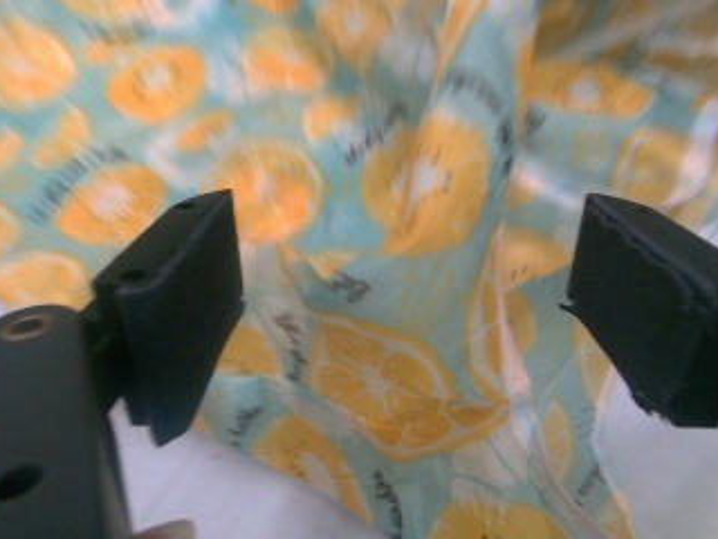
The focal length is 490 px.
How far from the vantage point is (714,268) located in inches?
2.95

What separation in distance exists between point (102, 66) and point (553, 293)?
23.9 centimetres

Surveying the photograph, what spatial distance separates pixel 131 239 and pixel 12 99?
102mm

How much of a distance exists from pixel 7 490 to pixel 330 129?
19.5cm

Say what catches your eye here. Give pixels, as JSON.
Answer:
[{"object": "cloth", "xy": [393, 203]}]

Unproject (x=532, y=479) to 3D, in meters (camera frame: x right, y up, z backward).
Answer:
(0.059, -0.071, -0.161)

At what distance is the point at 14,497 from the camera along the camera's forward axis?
47 millimetres

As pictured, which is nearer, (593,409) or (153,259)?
(153,259)

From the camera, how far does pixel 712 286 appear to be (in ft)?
0.232

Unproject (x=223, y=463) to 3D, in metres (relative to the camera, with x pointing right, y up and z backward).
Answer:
(-0.048, -0.069, -0.175)

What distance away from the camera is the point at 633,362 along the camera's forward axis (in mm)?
88

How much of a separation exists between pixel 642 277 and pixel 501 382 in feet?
0.297

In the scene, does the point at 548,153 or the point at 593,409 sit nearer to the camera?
the point at 593,409

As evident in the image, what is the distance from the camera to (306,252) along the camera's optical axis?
0.200 metres

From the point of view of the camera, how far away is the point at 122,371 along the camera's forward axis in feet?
0.252

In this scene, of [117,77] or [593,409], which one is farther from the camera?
[117,77]

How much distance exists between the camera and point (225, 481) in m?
0.172

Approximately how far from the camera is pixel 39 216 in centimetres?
20.7
